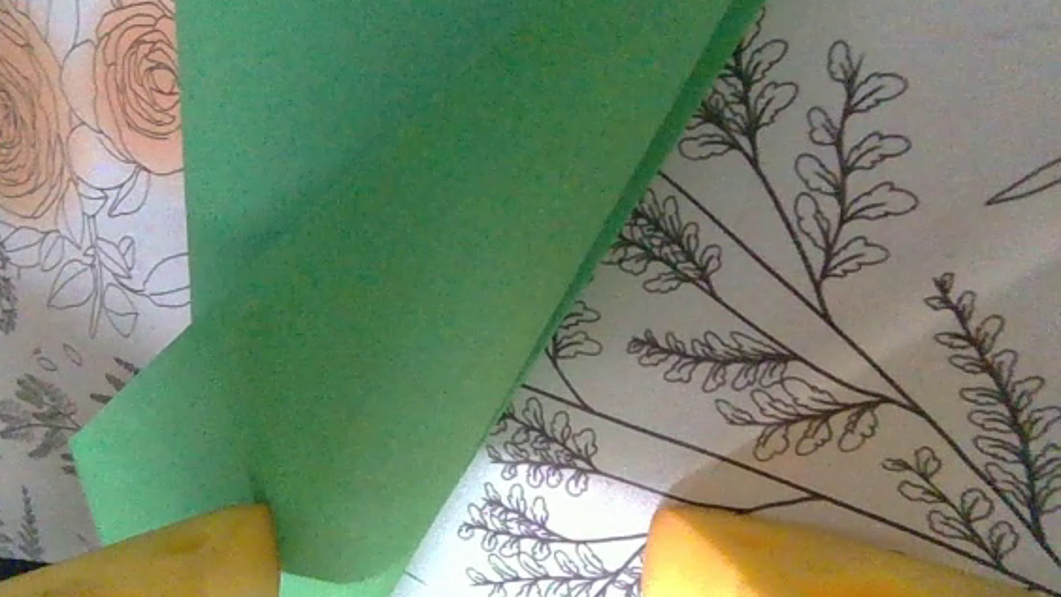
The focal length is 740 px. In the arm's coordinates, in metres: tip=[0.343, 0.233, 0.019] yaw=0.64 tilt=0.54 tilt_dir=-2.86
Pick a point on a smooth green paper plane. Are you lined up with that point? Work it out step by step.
Smooth green paper plane: at (447, 61)
Going straight down, the gripper lands at: (504, 500)
Error right in the picture ~ -0.004 m
Error up in the picture ~ 0.058 m
Picture right, in the arm's axes = (cos(yaw), sin(yaw)) = (cos(0.64), sin(0.64)) = (0.802, 0.597)
Picture up, in the arm's axes = (-sin(yaw), cos(yaw)) = (-0.597, 0.802)
Move = error right * picture right + error up * picture up = -0.004 * (0.802, 0.597) + 0.058 * (-0.597, 0.802) = (-0.038, 0.044) m
New position = tip + move = (0.343, 0.233) + (-0.038, 0.044) = (0.305, 0.277) m
Distance to move = sqrt((-0.038)**2 + 0.044**2) = 0.058 m
Lined up (within 0.02 m)? 0.058 >= 0.02, so no
